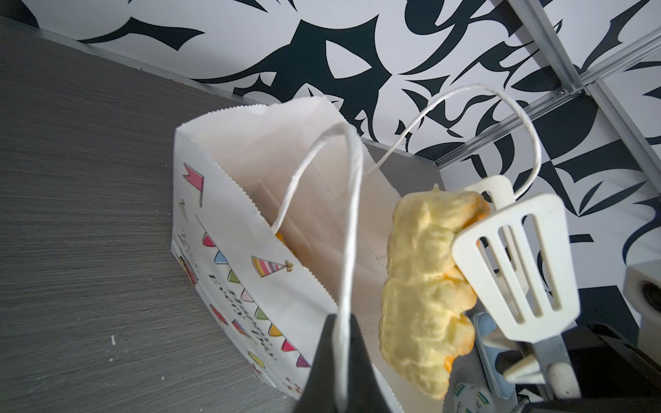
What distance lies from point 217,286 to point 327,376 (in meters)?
0.181

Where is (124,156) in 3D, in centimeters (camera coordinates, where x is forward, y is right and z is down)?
(32.8, -30.1, -5.6)

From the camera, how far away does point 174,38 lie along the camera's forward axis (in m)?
0.385

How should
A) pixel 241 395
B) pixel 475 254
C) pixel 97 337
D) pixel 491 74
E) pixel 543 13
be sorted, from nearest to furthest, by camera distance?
pixel 475 254 → pixel 97 337 → pixel 241 395 → pixel 543 13 → pixel 491 74

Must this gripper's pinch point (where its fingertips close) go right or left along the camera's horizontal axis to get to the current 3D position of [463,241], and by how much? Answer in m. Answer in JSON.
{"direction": "right", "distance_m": 0.069}

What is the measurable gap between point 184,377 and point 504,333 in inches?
13.59

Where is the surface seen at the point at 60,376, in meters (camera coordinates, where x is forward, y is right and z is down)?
(0.232, -0.276, 0.166)

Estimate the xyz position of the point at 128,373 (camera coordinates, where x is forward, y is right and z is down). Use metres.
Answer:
(0.258, -0.232, 0.182)

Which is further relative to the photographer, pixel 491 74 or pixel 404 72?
pixel 491 74

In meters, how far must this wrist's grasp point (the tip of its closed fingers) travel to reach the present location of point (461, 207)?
0.091

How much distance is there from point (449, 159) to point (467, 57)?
0.414 m

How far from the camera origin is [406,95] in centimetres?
57.8

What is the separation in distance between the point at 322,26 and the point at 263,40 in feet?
0.349

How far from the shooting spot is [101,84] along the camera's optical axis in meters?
0.345

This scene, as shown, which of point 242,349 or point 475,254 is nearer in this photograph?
point 475,254

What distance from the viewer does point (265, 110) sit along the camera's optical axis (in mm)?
158

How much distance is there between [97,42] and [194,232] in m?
0.420

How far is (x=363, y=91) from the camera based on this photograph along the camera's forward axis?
1.777 feet

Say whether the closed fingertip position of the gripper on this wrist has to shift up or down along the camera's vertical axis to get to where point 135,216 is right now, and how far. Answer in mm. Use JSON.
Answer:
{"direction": "up", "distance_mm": 28}

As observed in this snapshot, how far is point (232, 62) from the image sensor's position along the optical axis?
1.416 ft

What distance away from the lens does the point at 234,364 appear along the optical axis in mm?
315

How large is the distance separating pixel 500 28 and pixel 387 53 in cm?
23.0

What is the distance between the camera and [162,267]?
1.008 feet

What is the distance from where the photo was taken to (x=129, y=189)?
31.7 centimetres

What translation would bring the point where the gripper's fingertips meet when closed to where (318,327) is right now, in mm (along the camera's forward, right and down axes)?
(39, -9, 18)

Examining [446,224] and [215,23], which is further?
[215,23]

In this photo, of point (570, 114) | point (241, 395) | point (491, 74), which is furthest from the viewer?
point (570, 114)
